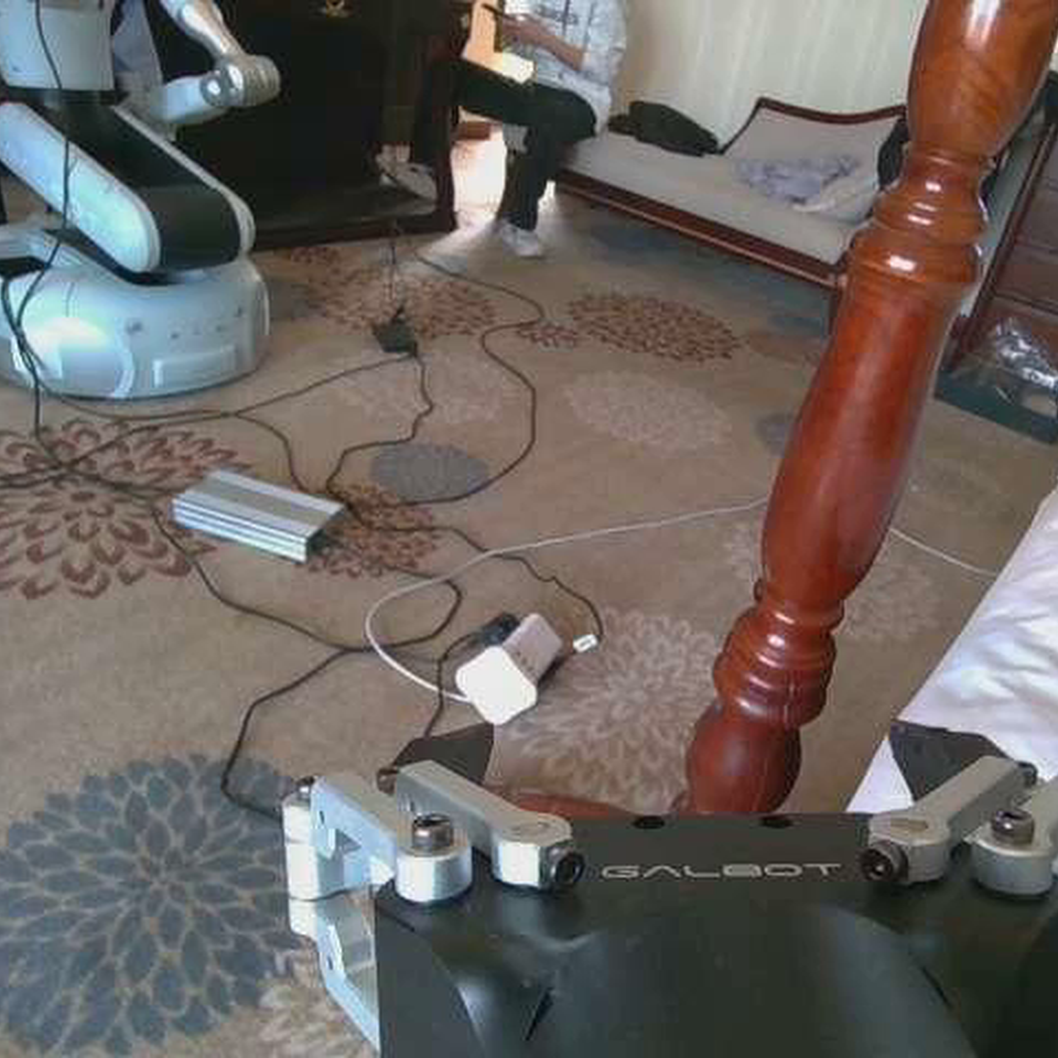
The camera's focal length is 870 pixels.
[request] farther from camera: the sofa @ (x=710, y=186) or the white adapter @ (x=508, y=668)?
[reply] The sofa.
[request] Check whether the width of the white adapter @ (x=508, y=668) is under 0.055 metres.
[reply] No.
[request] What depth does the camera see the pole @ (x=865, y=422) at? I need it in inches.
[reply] 24.7 inches.
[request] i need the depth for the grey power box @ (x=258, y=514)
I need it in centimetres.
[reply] 150.3 centimetres.
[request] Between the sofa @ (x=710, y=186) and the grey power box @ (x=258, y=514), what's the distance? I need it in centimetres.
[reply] 220.0 centimetres.
